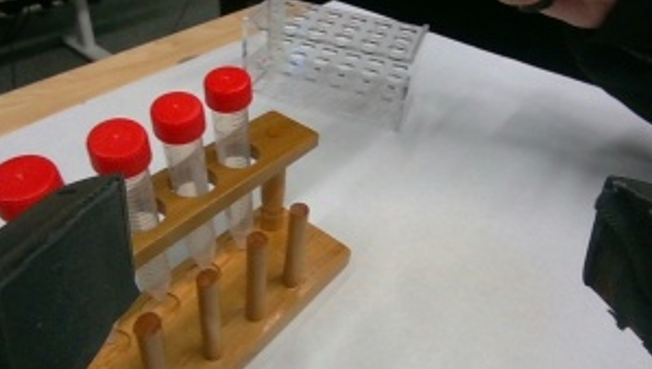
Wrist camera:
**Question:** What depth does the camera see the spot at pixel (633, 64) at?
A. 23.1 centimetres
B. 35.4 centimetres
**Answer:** B

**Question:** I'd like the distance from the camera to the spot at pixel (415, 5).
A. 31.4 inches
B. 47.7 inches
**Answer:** B

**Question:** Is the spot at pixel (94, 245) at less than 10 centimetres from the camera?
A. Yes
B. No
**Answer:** A

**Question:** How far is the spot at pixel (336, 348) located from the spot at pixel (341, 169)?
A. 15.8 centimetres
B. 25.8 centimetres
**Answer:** A

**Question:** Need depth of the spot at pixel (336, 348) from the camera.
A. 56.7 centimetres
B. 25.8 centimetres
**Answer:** B

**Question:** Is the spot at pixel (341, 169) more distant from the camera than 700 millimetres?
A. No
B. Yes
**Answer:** A

